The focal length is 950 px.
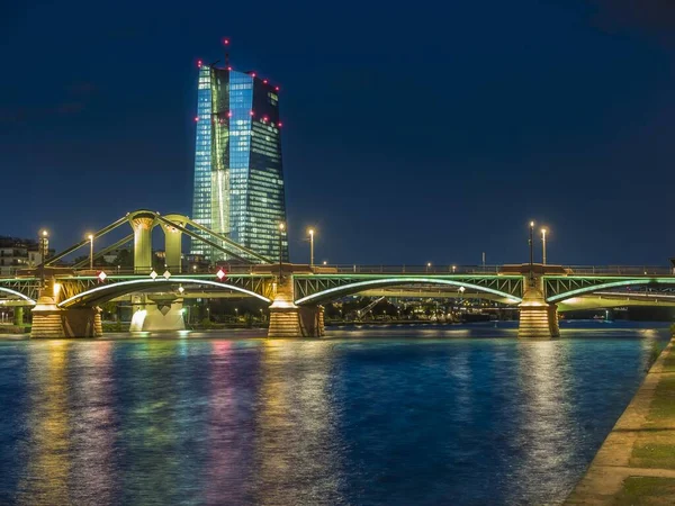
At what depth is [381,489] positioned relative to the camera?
70.1ft

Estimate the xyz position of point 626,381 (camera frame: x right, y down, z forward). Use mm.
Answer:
(14486, 6467, 47750)

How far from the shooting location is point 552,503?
1923cm

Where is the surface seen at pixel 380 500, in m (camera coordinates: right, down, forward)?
(0.92, 5.25, 20.12)

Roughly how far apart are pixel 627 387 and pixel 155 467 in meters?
27.2

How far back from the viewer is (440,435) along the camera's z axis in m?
30.2

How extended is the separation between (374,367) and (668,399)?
36.9 meters

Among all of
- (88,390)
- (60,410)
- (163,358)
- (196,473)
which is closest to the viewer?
(196,473)

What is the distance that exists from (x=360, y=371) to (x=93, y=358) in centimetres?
2703

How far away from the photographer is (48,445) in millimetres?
28516

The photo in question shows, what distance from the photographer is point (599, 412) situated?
1373 inches

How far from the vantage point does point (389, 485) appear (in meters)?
21.9

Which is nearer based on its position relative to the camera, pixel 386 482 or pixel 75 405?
pixel 386 482

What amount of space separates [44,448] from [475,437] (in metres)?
13.0

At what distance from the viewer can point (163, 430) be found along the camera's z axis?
3209cm

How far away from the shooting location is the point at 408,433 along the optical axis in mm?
30984

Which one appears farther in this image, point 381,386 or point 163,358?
point 163,358

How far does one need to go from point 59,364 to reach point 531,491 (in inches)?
2076

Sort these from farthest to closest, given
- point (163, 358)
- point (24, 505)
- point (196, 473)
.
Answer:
point (163, 358) > point (196, 473) > point (24, 505)

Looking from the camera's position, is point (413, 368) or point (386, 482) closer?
point (386, 482)

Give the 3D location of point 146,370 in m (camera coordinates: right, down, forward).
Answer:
(-12.36, 7.62, 61.66)

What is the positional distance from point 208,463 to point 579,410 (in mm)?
16109

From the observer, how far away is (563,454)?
25141 mm
